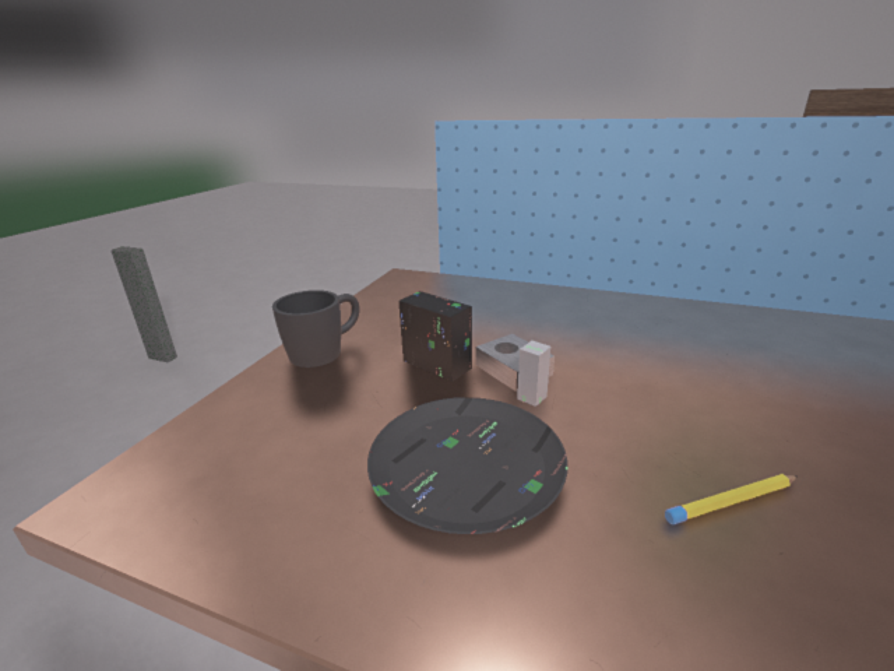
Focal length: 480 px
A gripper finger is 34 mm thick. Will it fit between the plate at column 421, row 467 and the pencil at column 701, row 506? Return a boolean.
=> True
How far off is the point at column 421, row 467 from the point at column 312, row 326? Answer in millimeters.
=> Approx. 210 mm.
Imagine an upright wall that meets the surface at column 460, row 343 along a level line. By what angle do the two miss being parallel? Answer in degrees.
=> Approx. 0°.
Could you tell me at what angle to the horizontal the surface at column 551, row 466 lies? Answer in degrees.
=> Approx. 27°.
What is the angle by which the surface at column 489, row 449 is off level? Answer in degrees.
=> Approx. 0°.
